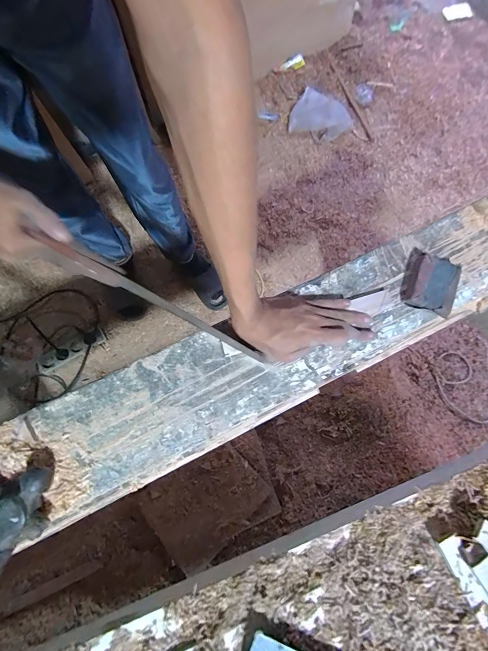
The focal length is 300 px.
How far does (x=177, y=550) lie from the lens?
0.630 meters

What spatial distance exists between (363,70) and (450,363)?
1.402 m

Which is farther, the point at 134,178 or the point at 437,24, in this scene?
the point at 437,24

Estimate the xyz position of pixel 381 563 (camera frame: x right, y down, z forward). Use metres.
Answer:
(0.146, 0.252, 0.318)

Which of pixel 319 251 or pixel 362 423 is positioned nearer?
pixel 362 423

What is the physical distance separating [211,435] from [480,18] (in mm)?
2360

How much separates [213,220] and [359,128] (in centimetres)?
133.7

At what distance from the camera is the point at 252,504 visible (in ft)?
2.152

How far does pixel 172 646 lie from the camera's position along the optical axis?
310 mm

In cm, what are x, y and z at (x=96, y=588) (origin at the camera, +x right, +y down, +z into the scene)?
(-30.2, 54.0, 61.6)

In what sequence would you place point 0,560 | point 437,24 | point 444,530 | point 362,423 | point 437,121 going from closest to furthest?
point 0,560 → point 444,530 → point 362,423 → point 437,121 → point 437,24

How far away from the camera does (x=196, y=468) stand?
675 mm

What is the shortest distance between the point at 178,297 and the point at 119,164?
50.1 cm

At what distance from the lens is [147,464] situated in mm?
344

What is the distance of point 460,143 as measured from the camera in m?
1.290

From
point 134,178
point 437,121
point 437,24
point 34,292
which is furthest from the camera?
point 437,24

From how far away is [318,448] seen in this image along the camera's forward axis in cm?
75.1

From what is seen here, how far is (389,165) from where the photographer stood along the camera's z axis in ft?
3.934

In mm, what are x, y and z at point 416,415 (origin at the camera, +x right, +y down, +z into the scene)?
(473, 248, 823)

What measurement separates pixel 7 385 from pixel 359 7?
85.98 inches

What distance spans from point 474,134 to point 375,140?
47.7 centimetres

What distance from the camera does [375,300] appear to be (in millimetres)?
393

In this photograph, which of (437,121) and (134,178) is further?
(437,121)
